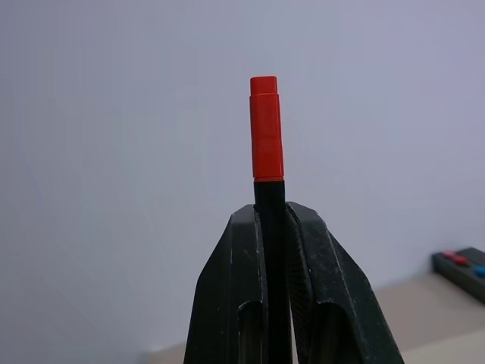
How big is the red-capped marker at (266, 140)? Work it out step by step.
True size ~ 3.6 cm
Endpoints: (263, 77), (269, 181)
Size in the image = sqrt((269 - 263)**2 + (181 - 77)**2) = 104 px
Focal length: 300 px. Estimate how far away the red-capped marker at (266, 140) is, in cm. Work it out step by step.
Distance = focal length * true size / size in the image = 300 * 3.6 / 104 = 10.4 cm
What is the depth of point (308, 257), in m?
0.07
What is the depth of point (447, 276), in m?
0.59
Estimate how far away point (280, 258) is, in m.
0.09
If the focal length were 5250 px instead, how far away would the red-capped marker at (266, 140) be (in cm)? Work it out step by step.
Distance = focal length * true size / size in the image = 5250 * 3.6 / 104 = 181.7 cm
